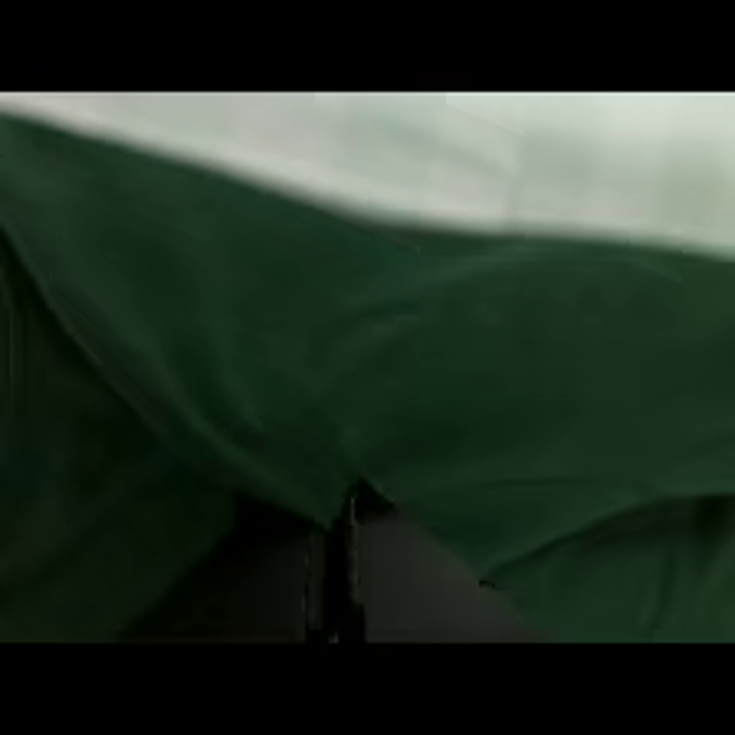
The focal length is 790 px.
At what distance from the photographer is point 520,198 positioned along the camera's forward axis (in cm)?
30.0

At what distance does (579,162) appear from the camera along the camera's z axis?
1.045 feet

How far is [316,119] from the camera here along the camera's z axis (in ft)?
0.85

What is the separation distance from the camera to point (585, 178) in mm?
314

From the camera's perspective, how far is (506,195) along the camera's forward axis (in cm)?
29.7

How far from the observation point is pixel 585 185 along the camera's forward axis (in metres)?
0.31

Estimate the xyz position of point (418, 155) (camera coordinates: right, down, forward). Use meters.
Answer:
(0.027, -0.079, 0.278)

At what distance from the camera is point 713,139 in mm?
342

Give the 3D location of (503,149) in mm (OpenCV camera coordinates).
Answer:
(60, -86, 294)

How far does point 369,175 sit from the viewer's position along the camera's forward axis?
27.0 centimetres

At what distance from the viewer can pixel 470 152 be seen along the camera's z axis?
0.942ft
